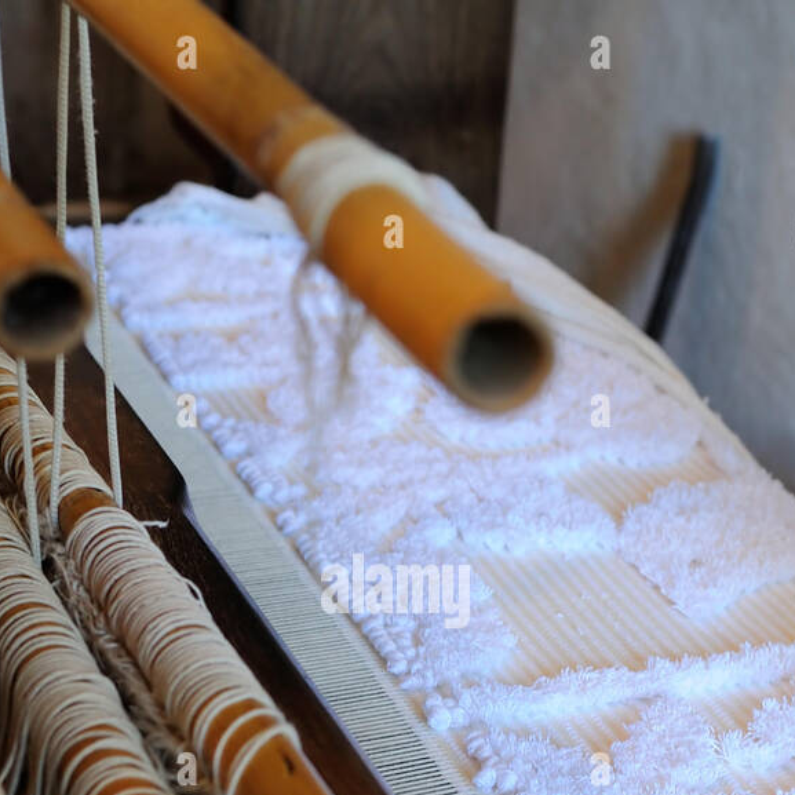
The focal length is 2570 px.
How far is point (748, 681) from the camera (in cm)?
132.1
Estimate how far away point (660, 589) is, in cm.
139.2
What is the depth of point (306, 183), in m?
0.876
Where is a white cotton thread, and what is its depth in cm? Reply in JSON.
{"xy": [97, 255], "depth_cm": 112.3}
